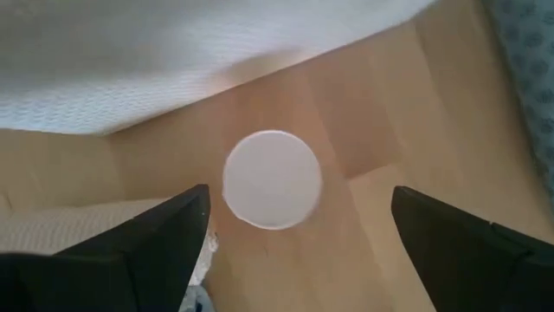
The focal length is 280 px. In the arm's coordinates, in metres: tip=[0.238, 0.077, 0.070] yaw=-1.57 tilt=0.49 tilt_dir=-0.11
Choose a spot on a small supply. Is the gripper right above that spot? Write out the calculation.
Small supply: pixel (273, 179)
Spot straight below the gripper: (296, 201)
Gap right in the picture ~ -0.011 m
Gap up in the picture ~ 0.010 m
Picture right, in the arm's axes = (cos(yaw), sin(yaw)) = (cos(-1.57), sin(-1.57)) = (0.001, -1.000)
Picture up, in the arm's axes = (-sin(yaw), cos(yaw)) = (1.000, 0.001)
Move = gap right * picture right + gap up * picture up = -0.011 * (0.001, -1.000) + 0.010 * (1.000, 0.001) = (0.010, 0.011) m
Goal = tip + move = (0.238, 0.077) + (0.010, 0.011) = (0.248, 0.088) m
Distance to move = sqrt(0.010**2 + 0.011**2) = 0.015 m
Lined up (within 0.02 m)? 0.015 < 0.02, so yes
